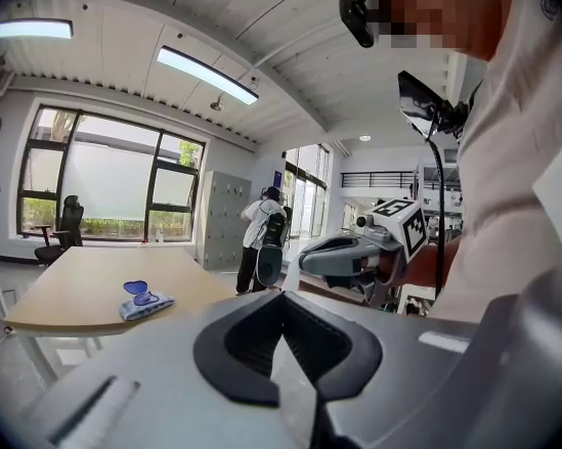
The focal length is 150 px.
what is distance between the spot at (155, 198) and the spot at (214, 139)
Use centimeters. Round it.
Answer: 181 centimeters
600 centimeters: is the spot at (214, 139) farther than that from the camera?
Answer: no
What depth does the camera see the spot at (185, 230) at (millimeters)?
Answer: 3168 millimeters
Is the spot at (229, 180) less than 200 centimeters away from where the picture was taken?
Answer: no
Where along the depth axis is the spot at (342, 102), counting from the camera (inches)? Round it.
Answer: 72 inches
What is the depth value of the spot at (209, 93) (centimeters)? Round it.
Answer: 183 centimeters
